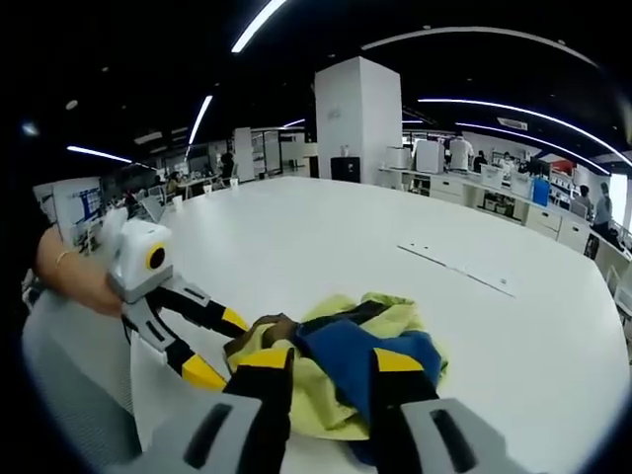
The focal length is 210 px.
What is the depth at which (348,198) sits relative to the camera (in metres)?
0.899

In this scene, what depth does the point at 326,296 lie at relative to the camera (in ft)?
1.034

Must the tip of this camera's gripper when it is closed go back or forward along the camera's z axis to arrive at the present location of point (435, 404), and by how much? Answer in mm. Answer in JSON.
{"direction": "back", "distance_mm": 74}

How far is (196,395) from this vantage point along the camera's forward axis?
0.153 metres

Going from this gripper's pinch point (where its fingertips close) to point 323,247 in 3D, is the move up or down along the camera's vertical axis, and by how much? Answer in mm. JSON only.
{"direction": "up", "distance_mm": 69}

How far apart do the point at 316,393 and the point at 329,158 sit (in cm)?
327.0

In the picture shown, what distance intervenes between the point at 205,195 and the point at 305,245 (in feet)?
4.200

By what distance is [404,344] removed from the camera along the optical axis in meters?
0.157

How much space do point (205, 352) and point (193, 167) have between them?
686.6 cm

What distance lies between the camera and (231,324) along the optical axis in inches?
7.74

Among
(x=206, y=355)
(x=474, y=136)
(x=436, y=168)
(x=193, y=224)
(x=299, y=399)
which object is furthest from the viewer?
(x=474, y=136)

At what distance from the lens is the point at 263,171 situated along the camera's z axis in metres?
6.100

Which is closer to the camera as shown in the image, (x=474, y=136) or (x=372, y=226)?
(x=372, y=226)

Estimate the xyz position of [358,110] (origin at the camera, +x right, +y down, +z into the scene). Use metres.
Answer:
(0.420, -1.934, 2.305)

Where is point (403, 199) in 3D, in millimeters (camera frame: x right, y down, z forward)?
(338, -239, 868)

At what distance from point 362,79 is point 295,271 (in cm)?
298.7

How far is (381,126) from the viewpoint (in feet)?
8.360

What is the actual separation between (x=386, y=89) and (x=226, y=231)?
323.1 centimetres

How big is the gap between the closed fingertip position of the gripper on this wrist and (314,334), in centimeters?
4.3

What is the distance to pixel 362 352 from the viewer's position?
145mm

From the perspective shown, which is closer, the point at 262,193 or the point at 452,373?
the point at 452,373

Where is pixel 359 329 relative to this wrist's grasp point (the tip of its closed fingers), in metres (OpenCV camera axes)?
(0.016, 0.008, 0.037)

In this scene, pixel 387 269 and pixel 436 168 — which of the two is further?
pixel 436 168

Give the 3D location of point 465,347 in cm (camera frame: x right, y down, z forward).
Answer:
(17.2, 11.7, 19.9)

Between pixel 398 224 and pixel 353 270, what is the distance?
28.5 centimetres

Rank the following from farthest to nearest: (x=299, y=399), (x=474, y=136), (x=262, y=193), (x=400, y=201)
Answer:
1. (x=474, y=136)
2. (x=262, y=193)
3. (x=400, y=201)
4. (x=299, y=399)

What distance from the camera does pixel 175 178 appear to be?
144.61 inches
